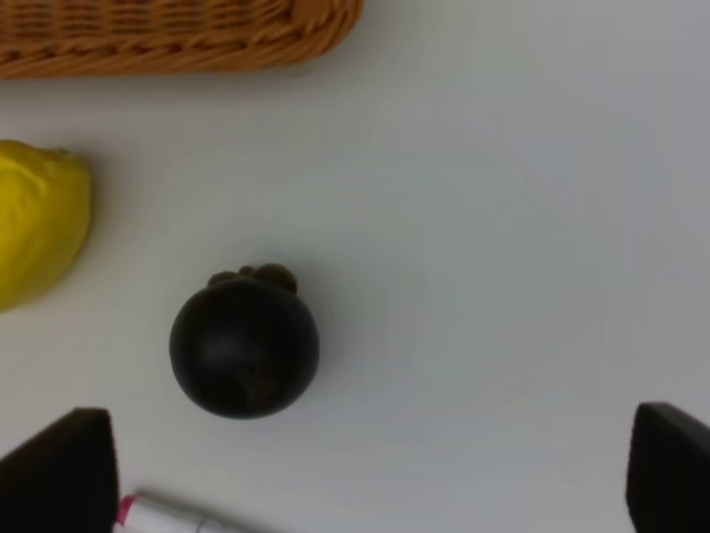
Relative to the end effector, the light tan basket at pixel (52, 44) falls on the left.
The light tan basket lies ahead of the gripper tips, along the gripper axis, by 19.2 cm.
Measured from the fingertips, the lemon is 23.0 cm away.
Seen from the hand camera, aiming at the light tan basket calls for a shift up.
